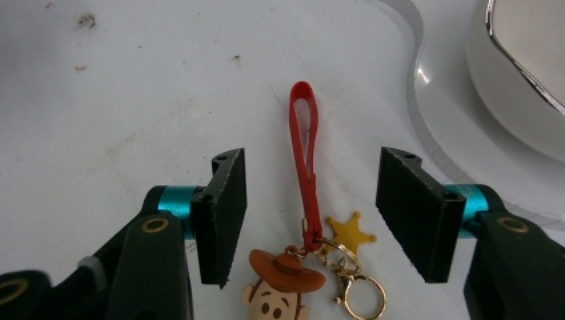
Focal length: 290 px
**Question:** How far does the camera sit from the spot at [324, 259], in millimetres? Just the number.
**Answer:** 164

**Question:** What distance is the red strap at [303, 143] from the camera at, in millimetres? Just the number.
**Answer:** 194

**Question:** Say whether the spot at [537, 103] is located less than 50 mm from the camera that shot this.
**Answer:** No.

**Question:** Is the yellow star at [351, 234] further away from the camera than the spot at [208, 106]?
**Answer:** No.

